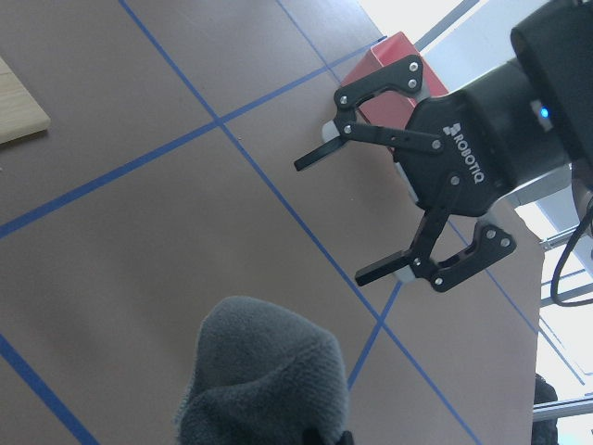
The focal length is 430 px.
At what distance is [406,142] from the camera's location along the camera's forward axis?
0.767ft

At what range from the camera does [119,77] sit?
556 mm

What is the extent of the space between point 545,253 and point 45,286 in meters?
1.319

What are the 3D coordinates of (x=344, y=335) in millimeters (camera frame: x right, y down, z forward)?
(67, 156, 611)

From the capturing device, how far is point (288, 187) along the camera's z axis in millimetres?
675

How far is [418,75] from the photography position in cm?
23.6

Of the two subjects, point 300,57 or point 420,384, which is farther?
point 300,57

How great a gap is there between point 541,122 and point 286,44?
28.78 inches

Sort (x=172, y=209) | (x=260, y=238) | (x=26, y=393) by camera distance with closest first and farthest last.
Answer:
(x=26, y=393)
(x=172, y=209)
(x=260, y=238)

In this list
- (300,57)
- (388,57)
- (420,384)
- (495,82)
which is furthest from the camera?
(388,57)

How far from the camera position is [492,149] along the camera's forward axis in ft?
0.736

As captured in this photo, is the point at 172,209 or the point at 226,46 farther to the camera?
the point at 226,46

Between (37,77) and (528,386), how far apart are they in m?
0.994

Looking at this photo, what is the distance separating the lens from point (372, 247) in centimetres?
74.7

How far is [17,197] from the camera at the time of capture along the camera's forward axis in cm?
41.3

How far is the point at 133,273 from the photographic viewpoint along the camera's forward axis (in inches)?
17.87

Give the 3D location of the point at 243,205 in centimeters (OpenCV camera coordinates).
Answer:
(-7.4, -2.7, 59.7)

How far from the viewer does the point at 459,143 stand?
0.229 meters

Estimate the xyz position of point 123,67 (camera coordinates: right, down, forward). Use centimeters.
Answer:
(-22.8, -20.8, 56.7)

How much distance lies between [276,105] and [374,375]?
0.467 m

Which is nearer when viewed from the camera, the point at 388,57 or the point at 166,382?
the point at 166,382

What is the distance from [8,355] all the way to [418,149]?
0.359 metres

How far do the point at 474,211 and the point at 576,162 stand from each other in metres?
0.053
